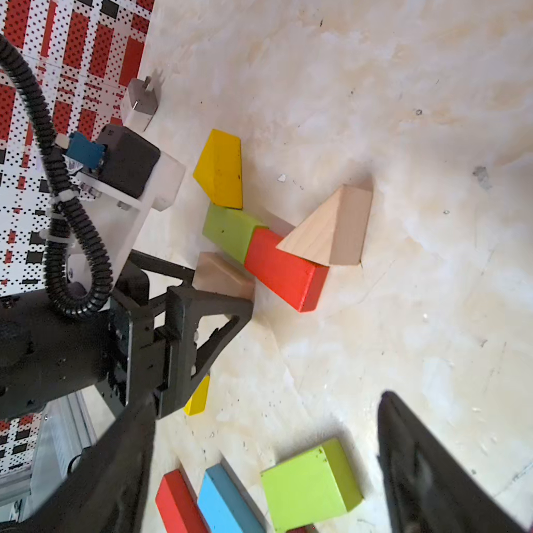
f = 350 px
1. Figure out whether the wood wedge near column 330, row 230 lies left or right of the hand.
Right
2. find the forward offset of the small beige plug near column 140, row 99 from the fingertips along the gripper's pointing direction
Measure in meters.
0.351m
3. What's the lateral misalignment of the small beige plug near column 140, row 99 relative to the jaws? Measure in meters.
0.140m left
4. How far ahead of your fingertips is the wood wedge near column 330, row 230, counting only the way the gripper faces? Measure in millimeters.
97mm
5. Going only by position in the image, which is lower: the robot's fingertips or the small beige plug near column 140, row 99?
The robot's fingertips
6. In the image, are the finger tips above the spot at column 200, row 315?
No
